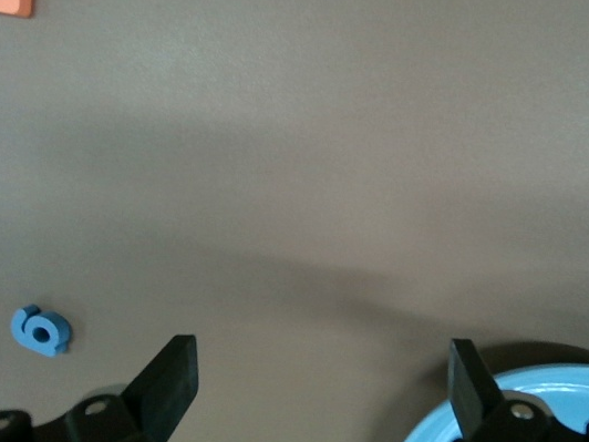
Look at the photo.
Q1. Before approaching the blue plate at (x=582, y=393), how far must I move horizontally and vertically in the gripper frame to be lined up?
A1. Shift 127 mm right and 41 mm down.

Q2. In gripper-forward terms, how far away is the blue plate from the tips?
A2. The blue plate: 46 mm.

